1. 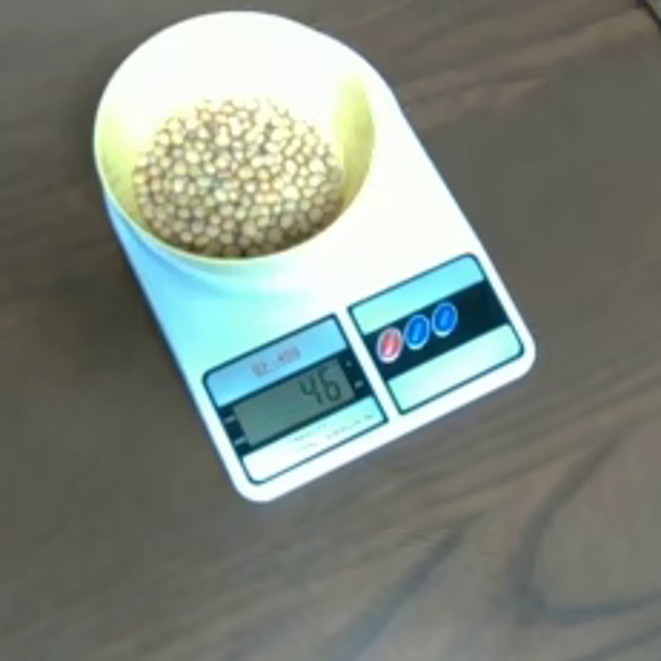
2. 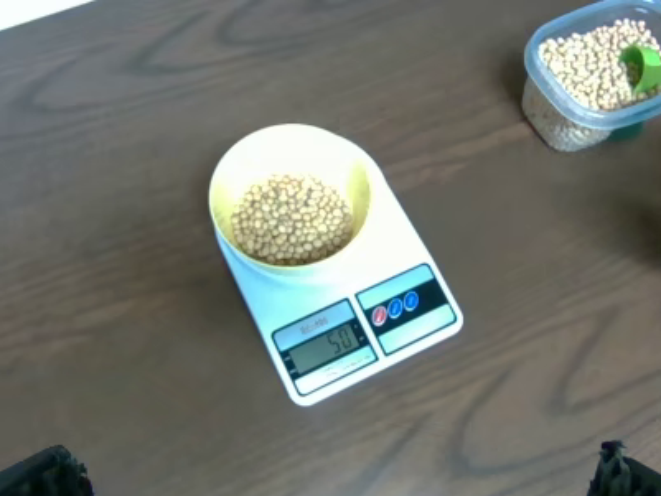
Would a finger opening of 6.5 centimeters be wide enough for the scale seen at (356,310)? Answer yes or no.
no

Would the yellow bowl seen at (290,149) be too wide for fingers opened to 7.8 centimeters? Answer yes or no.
yes

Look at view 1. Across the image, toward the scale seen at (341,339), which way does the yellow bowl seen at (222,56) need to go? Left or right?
right

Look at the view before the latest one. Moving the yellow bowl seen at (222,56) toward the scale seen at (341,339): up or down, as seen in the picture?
down

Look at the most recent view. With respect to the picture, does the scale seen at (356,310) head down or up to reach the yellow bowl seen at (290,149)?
up

